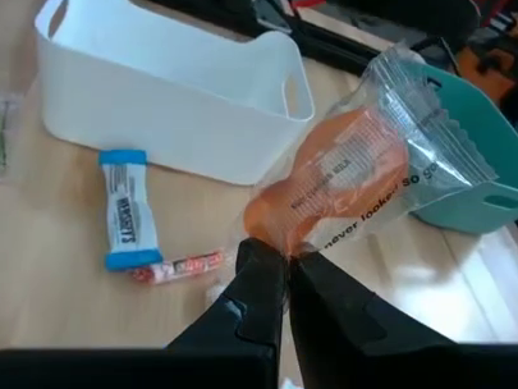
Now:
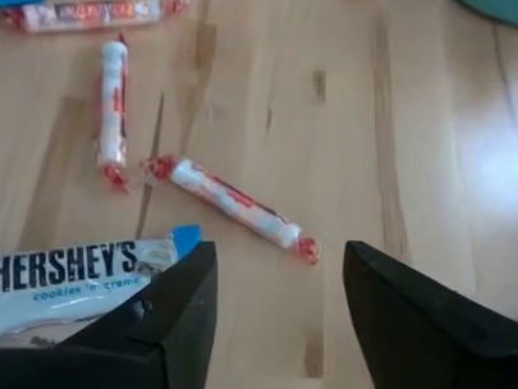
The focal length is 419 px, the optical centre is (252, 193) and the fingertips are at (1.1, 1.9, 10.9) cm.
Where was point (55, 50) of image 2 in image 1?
[170, 295]
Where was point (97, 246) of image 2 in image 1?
out of view
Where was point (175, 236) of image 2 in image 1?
out of view
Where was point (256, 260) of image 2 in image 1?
out of view
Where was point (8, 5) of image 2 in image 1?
[139, 265]
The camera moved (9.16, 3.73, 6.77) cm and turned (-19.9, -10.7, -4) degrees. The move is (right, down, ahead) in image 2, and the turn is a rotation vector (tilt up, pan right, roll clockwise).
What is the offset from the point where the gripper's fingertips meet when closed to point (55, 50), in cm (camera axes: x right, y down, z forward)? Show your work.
In image 1: (170, 295)
Lens distortion: small
With the camera's turn undone = (170, 295) rotated by (19.9, 10.7, 4) degrees = (249, 144)
Parallax in x = 249 − 55 = 194 px
Pixels from centre = 249 − 252 = -3 px
Depth = (focal length × move right − pixels from centre × move ahead) ÷ parallax = (419 × 9.16 − (-3) × 6.77) ÷ 194 = (3838.04 − (-20.31)) ÷ 194 = 3858.35 ÷ 194 = 19.9 cm
Right of the camera ≈ -9.5 cm
Down from the camera ≈ -6.9 cm
Offset = (right, down, depth) − fingertips = (-9.5, -6.9, 19.9) − (1.1, 1.9, 10.9) = (-10.6, -8.8, 9.0) cm
Would closing now pinch that exact spot? no
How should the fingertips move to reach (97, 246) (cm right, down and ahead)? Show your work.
In image 1: out of view, so can't triangulate
Depth ≈ 16.3 cm
Right of the camera = (x − centre x) × depth ÷ focal length = (97 − 252) × 16.3 ÷ 419 = -6.0 cm
Down from the camera = (y − centre y) × depth ÷ focal length = (246 − 193) × 16.3 ÷ 419 = 2.1 cm
Offset = (right, down, depth) − fingertips = (-6.0, 2.1, 16.3) − (1.1, 1.9, 10.9) = (-7.1, 0.2, 5.4) cm
Would closing now pinch that exact spot? no
